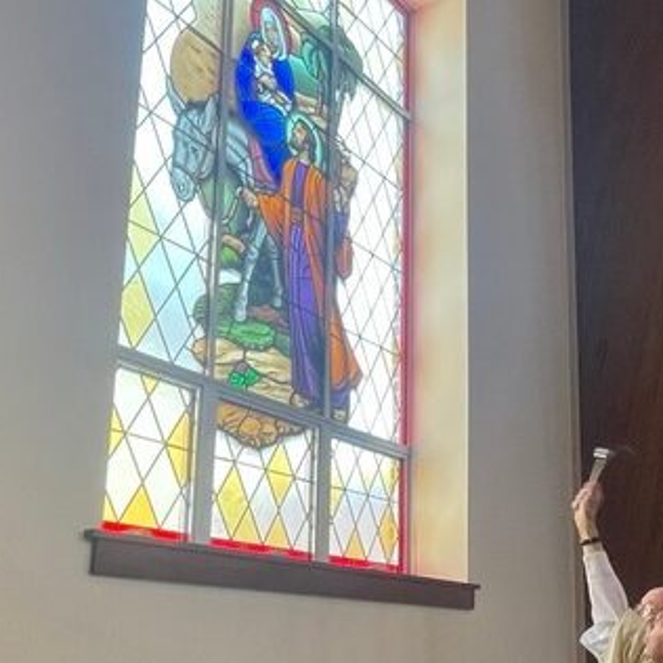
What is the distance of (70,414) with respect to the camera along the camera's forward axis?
95.6 inches

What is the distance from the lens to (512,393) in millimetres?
4541

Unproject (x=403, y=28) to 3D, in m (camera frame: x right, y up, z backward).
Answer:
(0.29, 1.22, -4.74)

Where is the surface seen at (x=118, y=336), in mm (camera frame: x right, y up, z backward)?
(-465, -12, -2648)

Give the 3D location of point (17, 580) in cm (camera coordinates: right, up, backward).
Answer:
(-58, -46, -225)

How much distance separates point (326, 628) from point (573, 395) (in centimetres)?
230

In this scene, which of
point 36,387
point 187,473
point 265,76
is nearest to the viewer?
point 36,387

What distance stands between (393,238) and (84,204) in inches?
77.6

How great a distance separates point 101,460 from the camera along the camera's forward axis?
249 centimetres

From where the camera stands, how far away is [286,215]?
360 cm

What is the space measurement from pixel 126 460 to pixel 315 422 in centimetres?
87

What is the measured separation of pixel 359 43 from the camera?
172 inches

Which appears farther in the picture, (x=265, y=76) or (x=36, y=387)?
(x=265, y=76)

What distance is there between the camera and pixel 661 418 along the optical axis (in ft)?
16.4

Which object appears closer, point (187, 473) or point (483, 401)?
point (187, 473)

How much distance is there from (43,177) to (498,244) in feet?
8.15

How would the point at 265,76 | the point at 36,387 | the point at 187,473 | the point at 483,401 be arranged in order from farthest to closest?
the point at 483,401
the point at 265,76
the point at 187,473
the point at 36,387

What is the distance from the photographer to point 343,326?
3.89m

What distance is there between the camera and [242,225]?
3.39 meters

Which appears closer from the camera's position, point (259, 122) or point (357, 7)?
point (259, 122)

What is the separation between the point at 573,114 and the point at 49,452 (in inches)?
148

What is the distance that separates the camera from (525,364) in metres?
4.71

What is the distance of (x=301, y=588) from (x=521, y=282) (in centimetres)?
213
